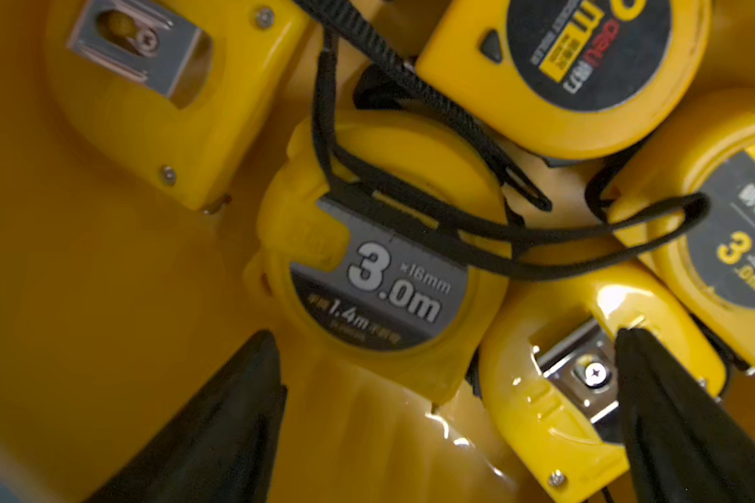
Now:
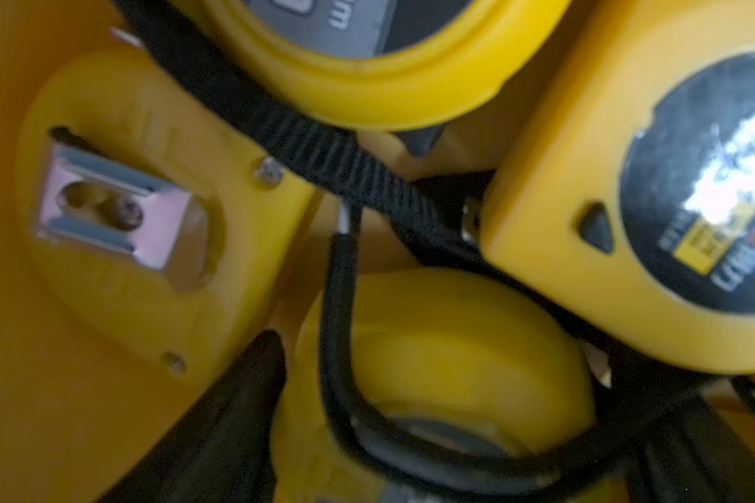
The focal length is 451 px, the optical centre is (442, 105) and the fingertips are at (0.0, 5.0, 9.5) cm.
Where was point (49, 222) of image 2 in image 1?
[81, 44]
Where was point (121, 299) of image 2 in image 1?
[126, 120]
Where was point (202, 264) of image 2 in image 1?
[198, 91]
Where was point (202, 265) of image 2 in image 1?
[198, 92]
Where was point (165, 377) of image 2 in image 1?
[156, 193]
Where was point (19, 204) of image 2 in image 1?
[47, 41]
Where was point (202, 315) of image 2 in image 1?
[197, 133]
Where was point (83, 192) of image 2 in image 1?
[111, 23]
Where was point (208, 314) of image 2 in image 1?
[202, 132]
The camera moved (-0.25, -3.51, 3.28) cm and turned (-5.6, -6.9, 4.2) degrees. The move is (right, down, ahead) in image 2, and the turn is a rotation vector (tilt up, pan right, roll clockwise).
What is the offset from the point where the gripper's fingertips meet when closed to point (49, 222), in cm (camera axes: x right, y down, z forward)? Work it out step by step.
Same point in image 1: (81, 44)
Lens distortion: small
Corrected for the turn = (81, 44) rotated by (5.6, 6.9, -4.2) degrees = (154, 28)
Disparity in y = 28 - 222 = -194 px
Pixels from centre = 28 - 105 = -77 px
Depth = (focal length · move down - pixels from centre · move ahead) / disparity = (451 · (-3.51) - (-77) · 3.28) / (-194) = (-1583.01 - (-252.56)) / (-194) = -1330.45 / (-194) = 6.9 cm
Right of the camera = (x - centre x) · depth / focal length = (49 - 442) · 6.9 / 451 = -6.0 cm
Down from the camera = (y - centre y) · depth / focal length = (222 - 105) · 6.9 / 451 = 1.8 cm
From the fingertips = (right, down, depth) - fingertips = (-6.0, 1.8, 6.9) - (0.0, 5.0, 9.5) = (-6.0, -3.2, -2.6) cm
Would the fingertips close on that exact spot? no
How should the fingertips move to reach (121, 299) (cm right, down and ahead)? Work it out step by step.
Same point in image 1: (126, 120)
Lens distortion: small
Corrected for the turn = (126, 120) rotated by (5.6, 6.9, -4.2) degrees = (201, 96)
Disparity in y = 96 - 299 = -203 px
Pixels from centre = 96 - 105 = -9 px
Depth = (focal length · move down - pixels from centre · move ahead) / disparity = (451 · (-3.51) - (-9) · 3.28) / (-203) = (-1583.01 - (-29.52)) / (-203) = -1553.49 / (-203) = 7.7 cm
Right of the camera ≈ -5.5 cm
Down from the camera ≈ 3.1 cm
From the fingertips = (right, down, depth) - fingertips = (-5.5, 3.1, 7.7) - (0.0, 5.0, 9.5) = (-5.5, -1.9, -1.8) cm
Would the fingertips close on that exact spot? no
